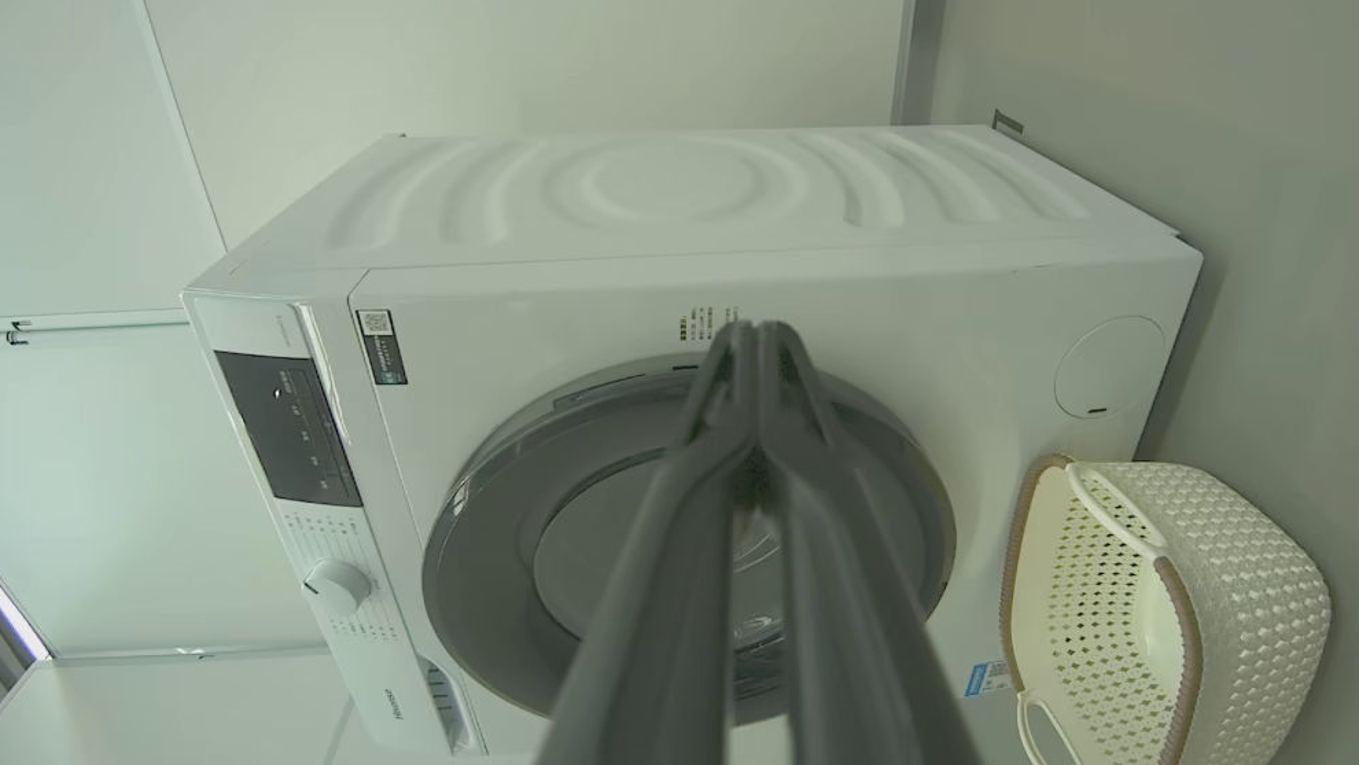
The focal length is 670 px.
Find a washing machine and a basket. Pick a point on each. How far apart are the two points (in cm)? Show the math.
Washing machine: pixel (455, 324), depth ≈ 50.3 cm
Basket: pixel (1188, 664), depth ≈ 45.9 cm
Offset in the image plane ≈ 58.4 cm
Depth offset = 50.3 − 45.9 = 4.4 cm
Distance = √(offset in the image plane² + depth offset²) = √(58.4² + 4.4²) = 58.6 cm
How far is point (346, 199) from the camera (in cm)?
66.7
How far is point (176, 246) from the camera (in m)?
1.155
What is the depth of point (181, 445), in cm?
130.7
